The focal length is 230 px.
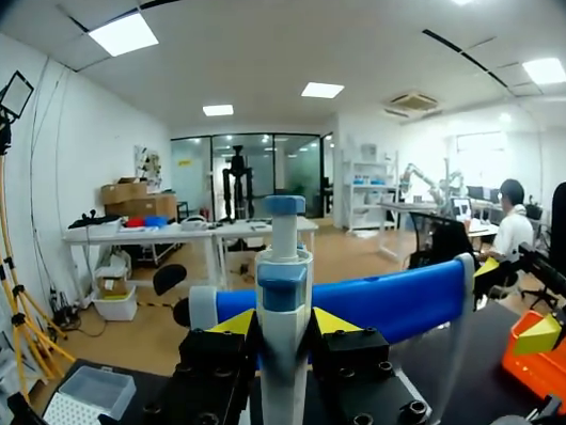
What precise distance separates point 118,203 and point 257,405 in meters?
3.082

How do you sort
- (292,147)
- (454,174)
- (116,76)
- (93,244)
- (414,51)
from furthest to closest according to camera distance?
(292,147), (454,174), (116,76), (414,51), (93,244)

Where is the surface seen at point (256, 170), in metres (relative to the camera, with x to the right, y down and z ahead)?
(-0.660, -1.073, 5.672)

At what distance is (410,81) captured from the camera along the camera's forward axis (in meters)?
2.488

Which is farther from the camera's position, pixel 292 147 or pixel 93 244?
pixel 292 147

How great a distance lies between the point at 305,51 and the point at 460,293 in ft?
9.016

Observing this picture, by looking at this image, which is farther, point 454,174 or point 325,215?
point 325,215

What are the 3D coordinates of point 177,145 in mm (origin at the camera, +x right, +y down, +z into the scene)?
(-2744, -1783, 5325)

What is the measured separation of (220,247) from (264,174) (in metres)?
4.249

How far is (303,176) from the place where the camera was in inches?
231.81

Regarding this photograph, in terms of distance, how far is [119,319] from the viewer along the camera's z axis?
1428 millimetres

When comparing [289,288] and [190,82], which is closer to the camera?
[289,288]

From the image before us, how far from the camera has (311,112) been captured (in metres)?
4.627

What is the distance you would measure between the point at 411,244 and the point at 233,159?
3.173 m

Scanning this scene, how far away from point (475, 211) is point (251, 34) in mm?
5208

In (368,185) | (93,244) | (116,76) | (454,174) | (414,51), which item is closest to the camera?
(93,244)

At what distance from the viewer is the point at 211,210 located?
563.3 centimetres

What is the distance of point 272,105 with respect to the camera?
4122mm

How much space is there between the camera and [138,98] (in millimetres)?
2848

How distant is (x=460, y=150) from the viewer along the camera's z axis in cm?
446.8

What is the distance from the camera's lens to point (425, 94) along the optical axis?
2.795 metres

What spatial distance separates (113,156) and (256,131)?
3.647 m

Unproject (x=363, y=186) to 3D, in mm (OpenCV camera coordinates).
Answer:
(1594, -530, 4285)
